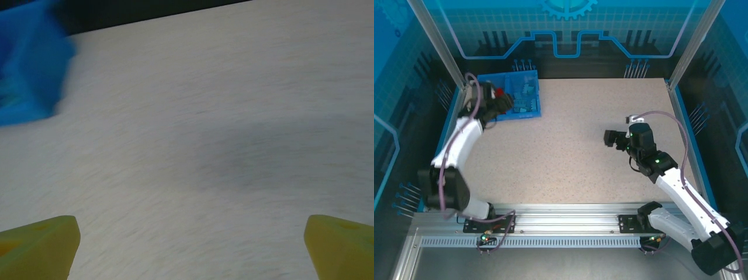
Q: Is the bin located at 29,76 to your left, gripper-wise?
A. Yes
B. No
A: A. Yes
